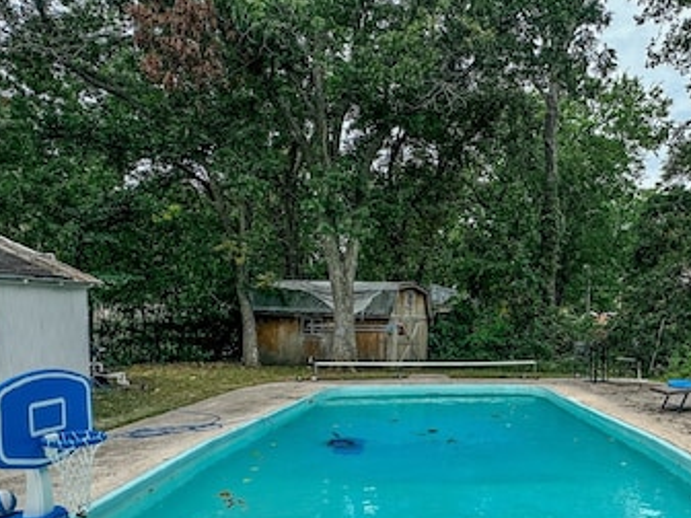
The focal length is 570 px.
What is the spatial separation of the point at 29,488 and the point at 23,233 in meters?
13.2

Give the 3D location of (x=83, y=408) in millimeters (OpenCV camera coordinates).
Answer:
(-1887, 1136, 4441)

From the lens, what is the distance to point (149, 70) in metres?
12.9

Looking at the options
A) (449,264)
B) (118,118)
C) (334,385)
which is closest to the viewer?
(334,385)

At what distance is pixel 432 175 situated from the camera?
19.0 m

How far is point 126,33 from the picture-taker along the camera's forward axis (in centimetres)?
1624

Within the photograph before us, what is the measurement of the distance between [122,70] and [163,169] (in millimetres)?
3050

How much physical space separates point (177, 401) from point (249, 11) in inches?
307

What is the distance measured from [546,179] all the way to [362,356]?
7831 mm

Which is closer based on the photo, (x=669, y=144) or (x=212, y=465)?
(x=212, y=465)

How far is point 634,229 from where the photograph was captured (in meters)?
13.9

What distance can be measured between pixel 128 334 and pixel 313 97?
9.33 m

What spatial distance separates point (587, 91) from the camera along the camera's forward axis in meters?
15.7

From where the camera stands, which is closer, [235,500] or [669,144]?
[235,500]

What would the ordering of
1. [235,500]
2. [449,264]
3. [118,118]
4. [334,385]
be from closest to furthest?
[235,500]
[334,385]
[118,118]
[449,264]

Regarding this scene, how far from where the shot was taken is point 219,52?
13759 mm

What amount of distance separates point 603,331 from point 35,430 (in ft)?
43.0

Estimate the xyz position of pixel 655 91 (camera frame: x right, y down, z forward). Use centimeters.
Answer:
(1241, -664, 2206)

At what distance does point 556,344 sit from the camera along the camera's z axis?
15.2 meters

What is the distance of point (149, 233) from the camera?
18137mm

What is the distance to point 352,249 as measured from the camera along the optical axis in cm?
1598

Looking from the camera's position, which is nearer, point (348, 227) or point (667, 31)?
point (348, 227)

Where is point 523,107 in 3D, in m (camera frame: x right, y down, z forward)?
(5.29, -4.33, 16.74)
